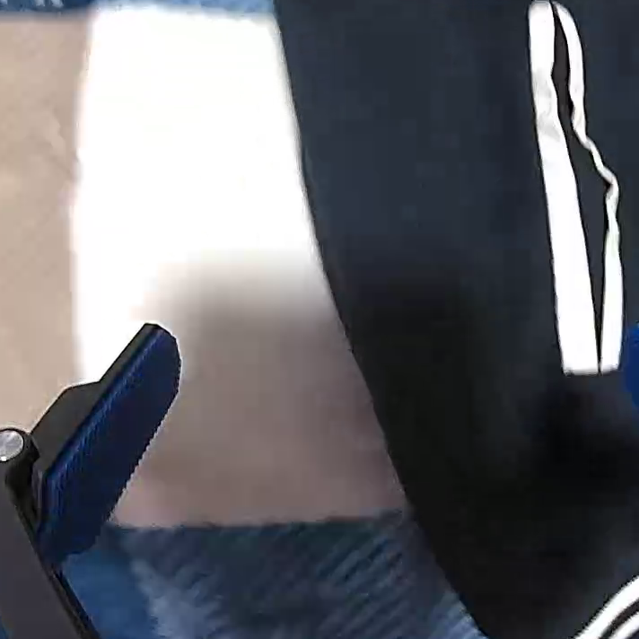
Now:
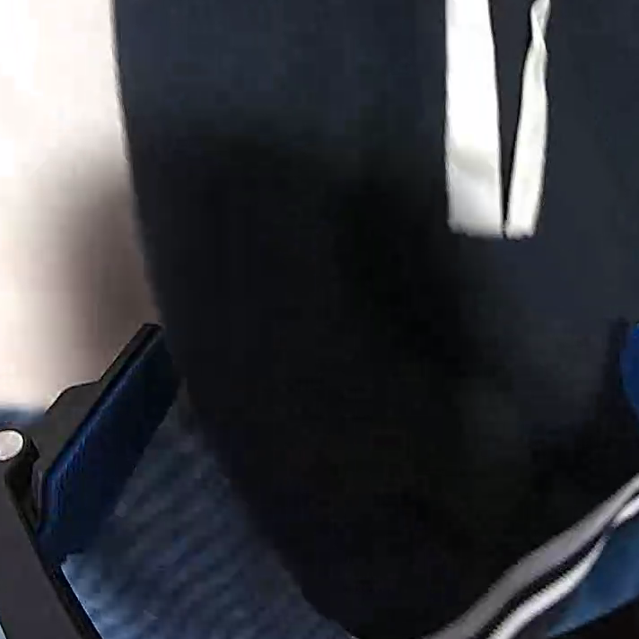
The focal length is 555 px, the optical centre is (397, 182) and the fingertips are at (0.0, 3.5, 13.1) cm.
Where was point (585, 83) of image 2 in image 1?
out of view
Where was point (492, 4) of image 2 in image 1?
[580, 204]
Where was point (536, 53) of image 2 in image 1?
[612, 234]
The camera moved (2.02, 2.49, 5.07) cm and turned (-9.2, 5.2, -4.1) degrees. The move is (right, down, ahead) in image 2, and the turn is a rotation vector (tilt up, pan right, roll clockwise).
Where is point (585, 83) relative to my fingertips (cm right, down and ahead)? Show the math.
Same point in image 1: out of view, so can't triangulate
Estimated depth ~ 14.8 cm
Right of the camera ~ 5.3 cm
Down from the camera ~ -2.8 cm
From the fingertips = (right, down, depth) - fingertips = (5.3, -2.8, 14.8) - (0.0, 3.5, 13.1) = (5.3, -6.3, 1.7) cm
Between the fingers? no
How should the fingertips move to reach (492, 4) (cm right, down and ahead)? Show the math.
Same point in image 1: (580, 204)
Lens distortion: too large to triangulate
Estimated depth ~ 13.8 cm
Right of the camera ~ 2.5 cm
Down from the camera ~ -4.7 cm
From the fingertips = (right, down, depth) - fingertips = (2.5, -4.7, 13.8) - (0.0, 3.5, 13.1) = (2.5, -8.2, 0.7) cm
Between the fingers? no
